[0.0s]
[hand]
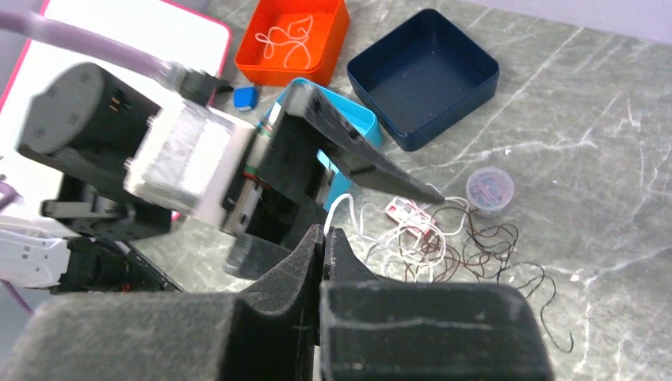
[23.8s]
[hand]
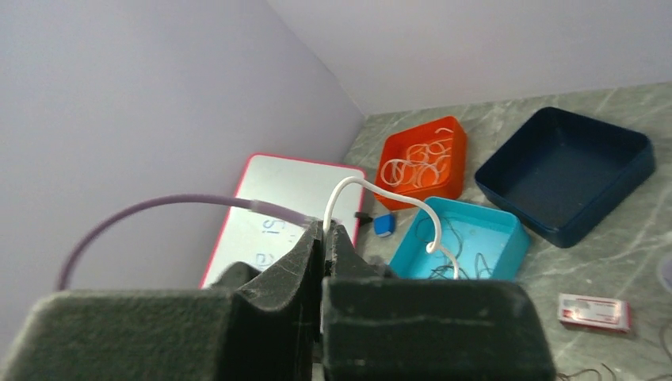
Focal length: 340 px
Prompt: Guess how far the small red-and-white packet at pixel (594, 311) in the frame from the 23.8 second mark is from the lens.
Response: 42.4 cm

